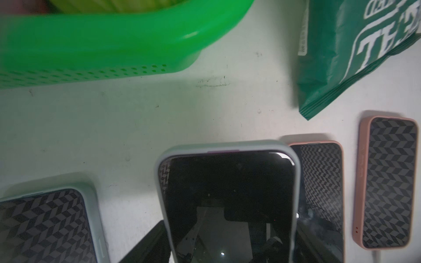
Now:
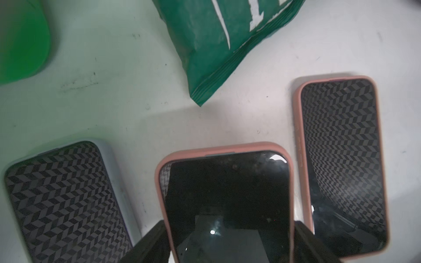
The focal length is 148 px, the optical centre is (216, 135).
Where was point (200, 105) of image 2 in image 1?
[307, 119]
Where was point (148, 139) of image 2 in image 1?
[255, 136]
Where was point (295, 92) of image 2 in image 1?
[362, 121]
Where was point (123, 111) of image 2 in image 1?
[240, 111]
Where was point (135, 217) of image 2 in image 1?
hidden
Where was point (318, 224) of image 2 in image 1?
[364, 220]
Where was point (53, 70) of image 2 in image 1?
[195, 68]
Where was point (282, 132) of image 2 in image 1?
[348, 148]
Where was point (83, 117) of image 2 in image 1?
[211, 109]
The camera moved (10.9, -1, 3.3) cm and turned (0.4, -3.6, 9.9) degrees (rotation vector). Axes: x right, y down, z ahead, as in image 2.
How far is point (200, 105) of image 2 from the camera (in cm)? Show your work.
In image 1: (307, 119)
Lens distortion: small
Corrected for the turn = (307, 119) rotated by (-0.4, 3.6, -9.9) degrees = (316, 103)
Shift in x = 316 - 200 = 116 px
Pixels from centre = 316 - 216 = 100 px
Depth = (focal length * move right - pixels from centre * move ahead) / shift = (148 * 10.9 - 100 * 3.3) / 116 = (1613.2 - 330) / 116 = 1283.2 / 116 = 11.1 cm
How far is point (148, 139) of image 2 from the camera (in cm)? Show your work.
In image 1: (255, 136)
Lens distortion: small
Corrected for the turn = (255, 136) rotated by (-0.4, 3.6, -9.9) degrees = (265, 129)
Shift in x = 265 - 148 = 117 px
Pixels from centre = 265 - 216 = 49 px
Depth = (focal length * move right - pixels from centre * move ahead) / shift = (148 * 10.9 - 49 * 3.3) / 117 = (1613.2 - 161.7) / 117 = 1451.5 / 117 = 12.4 cm
